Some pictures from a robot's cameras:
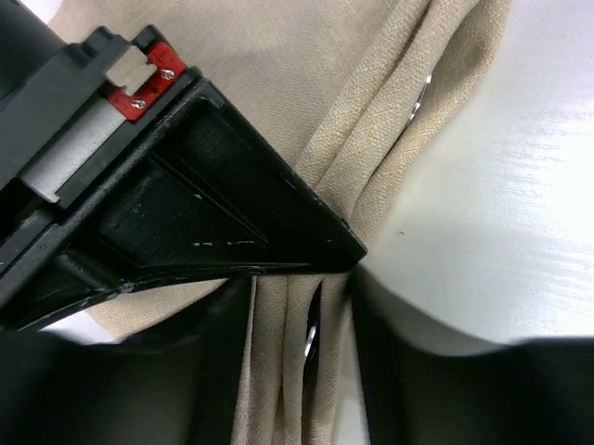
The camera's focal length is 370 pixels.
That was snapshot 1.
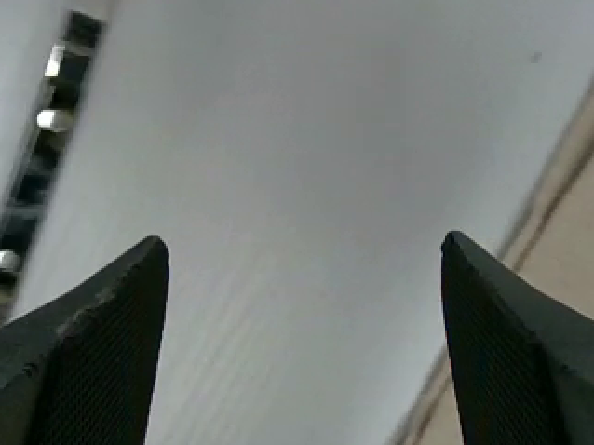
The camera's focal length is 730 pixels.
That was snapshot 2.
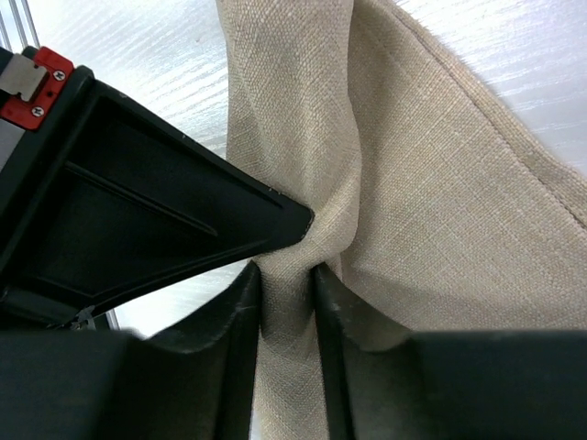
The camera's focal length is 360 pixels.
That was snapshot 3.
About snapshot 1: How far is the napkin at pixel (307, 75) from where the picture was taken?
approximately 16.6 centimetres

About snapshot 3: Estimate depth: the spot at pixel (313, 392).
approximately 14.6 centimetres

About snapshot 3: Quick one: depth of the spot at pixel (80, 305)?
approximately 10.2 centimetres

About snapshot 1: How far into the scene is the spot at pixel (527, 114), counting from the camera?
approximately 12.4 centimetres

